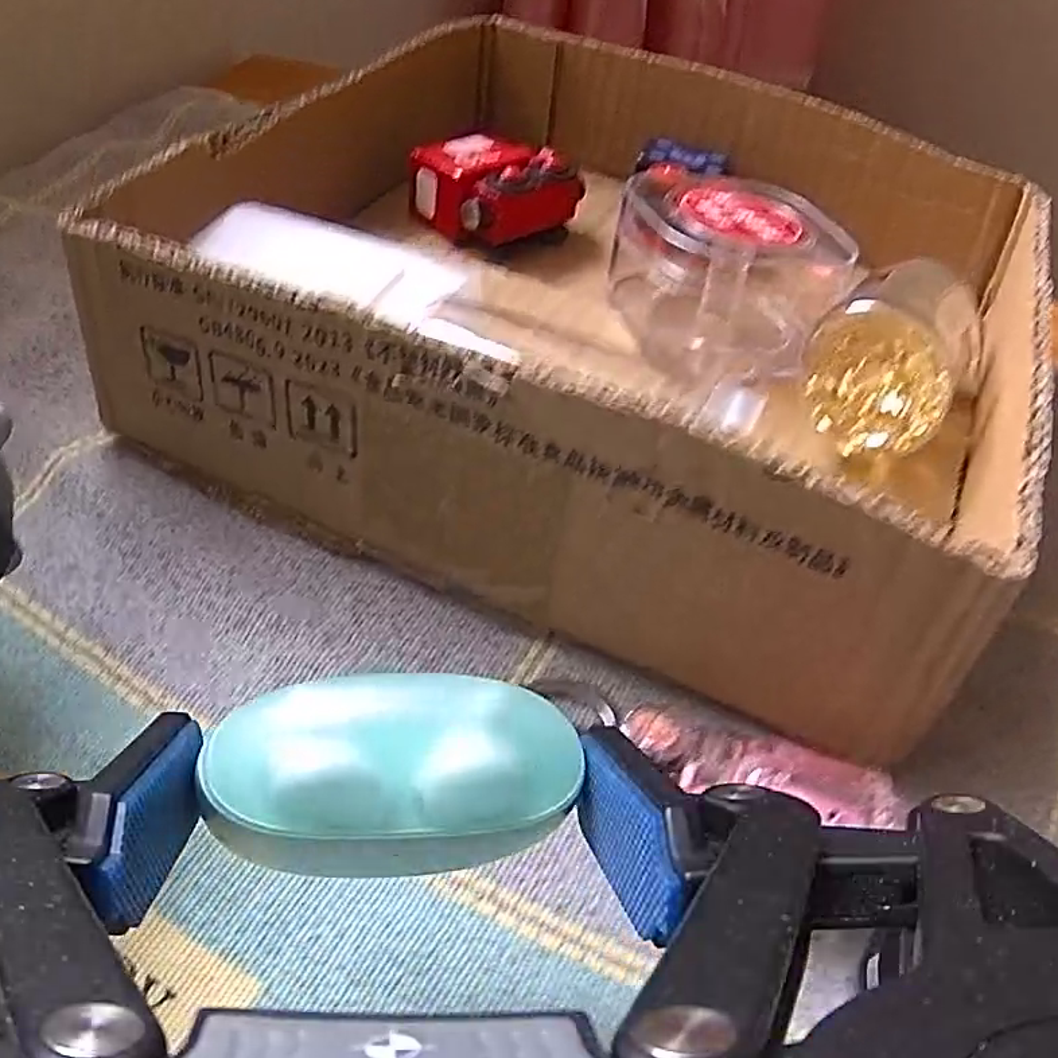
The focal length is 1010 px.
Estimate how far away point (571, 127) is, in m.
0.42
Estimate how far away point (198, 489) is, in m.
0.29
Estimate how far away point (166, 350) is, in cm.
26.3
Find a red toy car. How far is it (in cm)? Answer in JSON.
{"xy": [481, 190], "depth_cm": 34.7}
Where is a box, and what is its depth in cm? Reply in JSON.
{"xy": [548, 487], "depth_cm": 22.1}
